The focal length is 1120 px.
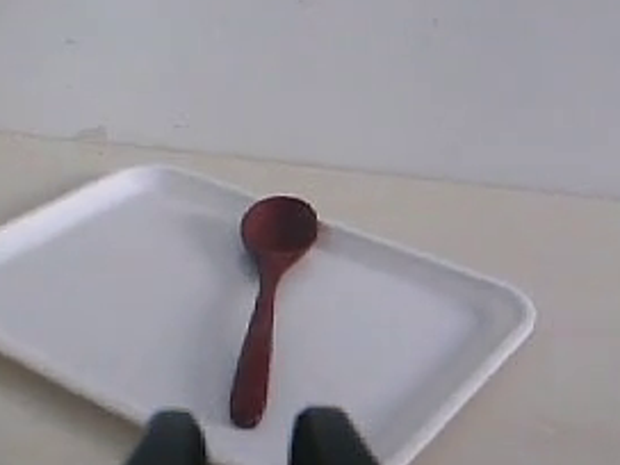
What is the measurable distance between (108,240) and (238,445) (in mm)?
184

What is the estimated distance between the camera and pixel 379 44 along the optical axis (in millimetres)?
660

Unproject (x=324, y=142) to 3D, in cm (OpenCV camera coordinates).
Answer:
(0.9, -5.6, 69.7)

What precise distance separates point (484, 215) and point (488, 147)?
0.048 metres

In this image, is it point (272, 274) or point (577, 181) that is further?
point (577, 181)

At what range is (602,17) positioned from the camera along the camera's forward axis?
24.90 inches

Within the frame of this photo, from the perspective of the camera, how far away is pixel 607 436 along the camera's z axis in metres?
0.485

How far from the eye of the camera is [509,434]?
0.482 m

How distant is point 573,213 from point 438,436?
9.40 inches

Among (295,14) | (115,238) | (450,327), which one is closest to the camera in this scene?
(450,327)

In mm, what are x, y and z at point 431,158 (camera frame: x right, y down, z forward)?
(75, -46, 693)

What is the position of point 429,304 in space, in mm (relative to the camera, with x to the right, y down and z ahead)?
(59, 36, 564)

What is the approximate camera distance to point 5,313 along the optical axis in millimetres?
530

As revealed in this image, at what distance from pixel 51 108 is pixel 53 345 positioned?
0.806ft

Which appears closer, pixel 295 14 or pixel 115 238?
pixel 115 238

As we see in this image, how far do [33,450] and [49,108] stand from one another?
315 mm

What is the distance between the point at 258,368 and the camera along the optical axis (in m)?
0.494

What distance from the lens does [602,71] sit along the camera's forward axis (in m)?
0.649

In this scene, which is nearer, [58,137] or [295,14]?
[295,14]

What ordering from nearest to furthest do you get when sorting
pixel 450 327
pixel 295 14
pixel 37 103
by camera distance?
pixel 450 327 < pixel 295 14 < pixel 37 103

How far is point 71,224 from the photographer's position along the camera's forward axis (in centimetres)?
61.2

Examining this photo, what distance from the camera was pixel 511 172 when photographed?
0.689m
